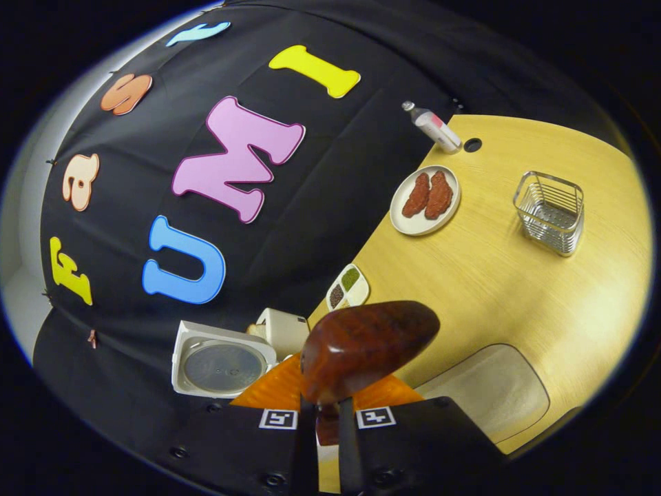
Using depth, how far is the spot at pixel 292,170 from the spot at pixel 434,304?
Answer: roughly 544 millimetres
Looking at this photo, what's the depth of the spot at pixel 447,235?
Answer: roughly 415 millimetres
Give me the depth of the spot at pixel 215,319.
Answer: roughly 710 millimetres
Give me the depth of the spot at pixel 334,222.
Answer: roughly 712 millimetres
How far do you reckon the spot at pixel 447,235 is from the wooden spoon located at 363,348?
Answer: roughly 434 millimetres
